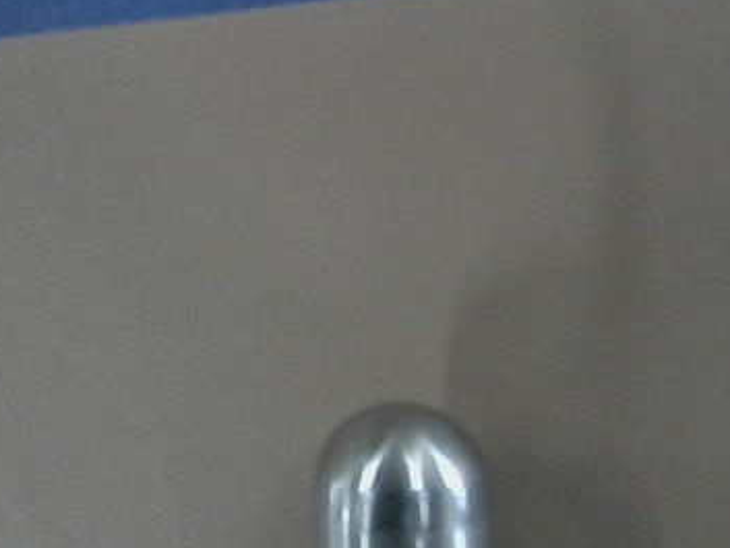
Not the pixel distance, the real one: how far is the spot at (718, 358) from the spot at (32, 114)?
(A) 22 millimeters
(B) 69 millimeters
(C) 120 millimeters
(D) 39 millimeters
(C)
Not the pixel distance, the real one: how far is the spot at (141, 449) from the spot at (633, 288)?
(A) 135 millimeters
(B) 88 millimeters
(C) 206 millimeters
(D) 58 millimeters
(B)
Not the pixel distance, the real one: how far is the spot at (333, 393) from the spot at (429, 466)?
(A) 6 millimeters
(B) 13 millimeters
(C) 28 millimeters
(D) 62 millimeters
(C)
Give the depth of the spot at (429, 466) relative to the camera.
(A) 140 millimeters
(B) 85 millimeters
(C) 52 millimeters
(A)
